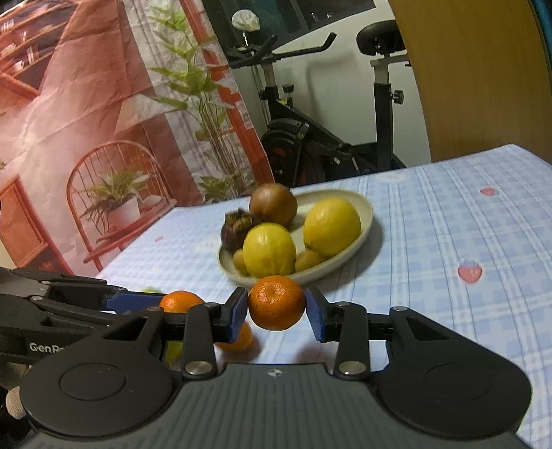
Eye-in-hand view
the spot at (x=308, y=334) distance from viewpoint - 20 centimetres
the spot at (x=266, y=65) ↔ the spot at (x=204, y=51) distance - 29 centimetres
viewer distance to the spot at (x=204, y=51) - 95 centimetres
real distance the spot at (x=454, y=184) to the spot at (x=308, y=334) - 29 centimetres
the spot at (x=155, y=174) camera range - 93 centimetres
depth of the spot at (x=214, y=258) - 37 centimetres
